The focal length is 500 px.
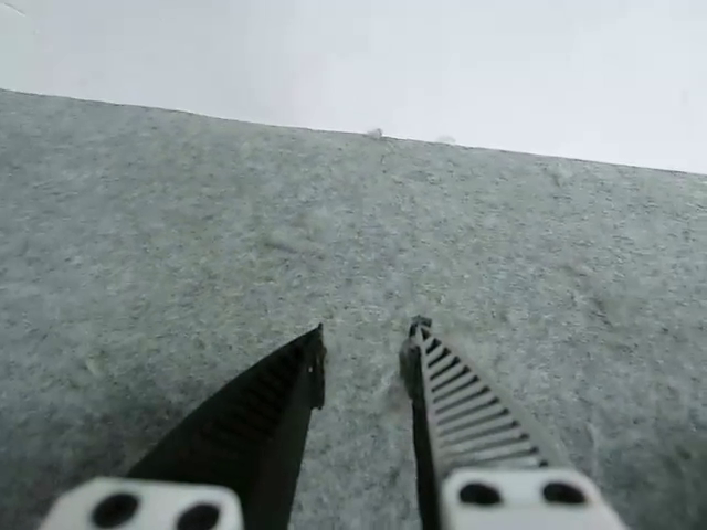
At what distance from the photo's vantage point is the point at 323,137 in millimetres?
432

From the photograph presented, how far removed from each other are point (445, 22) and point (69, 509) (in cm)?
39.5

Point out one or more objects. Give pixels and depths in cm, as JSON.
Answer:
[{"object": "white wall", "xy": [442, 66], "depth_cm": 40.1}]

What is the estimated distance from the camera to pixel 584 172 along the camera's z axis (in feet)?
1.380

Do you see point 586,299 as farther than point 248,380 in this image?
Yes

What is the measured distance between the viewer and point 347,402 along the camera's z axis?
23.3 cm

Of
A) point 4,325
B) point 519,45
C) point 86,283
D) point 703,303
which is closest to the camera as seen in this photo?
point 4,325

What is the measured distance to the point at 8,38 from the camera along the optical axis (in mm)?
424

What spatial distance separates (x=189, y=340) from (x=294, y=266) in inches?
3.06

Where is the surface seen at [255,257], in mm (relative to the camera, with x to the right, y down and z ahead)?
(-60, -5, 306)

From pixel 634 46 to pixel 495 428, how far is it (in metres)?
0.394

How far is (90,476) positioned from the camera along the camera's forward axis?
0.652ft

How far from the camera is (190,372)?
9.43 inches

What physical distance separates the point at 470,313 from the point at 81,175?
28.9 centimetres

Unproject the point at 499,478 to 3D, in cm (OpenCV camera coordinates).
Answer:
(2.2, 3.3, 7.6)

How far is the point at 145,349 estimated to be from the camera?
24.8cm

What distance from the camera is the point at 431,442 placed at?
0.088m

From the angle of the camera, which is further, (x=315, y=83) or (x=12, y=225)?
(x=315, y=83)
